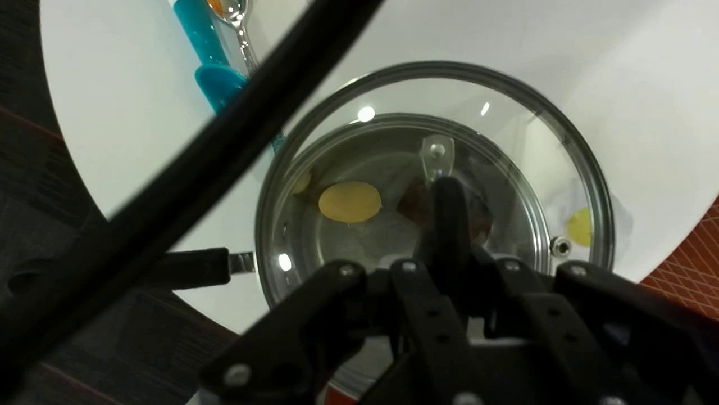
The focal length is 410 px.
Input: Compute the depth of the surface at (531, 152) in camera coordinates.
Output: 8.1 inches
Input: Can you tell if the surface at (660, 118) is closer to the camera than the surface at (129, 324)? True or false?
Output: true
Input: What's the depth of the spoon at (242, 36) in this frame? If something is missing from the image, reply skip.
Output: 13.6 inches
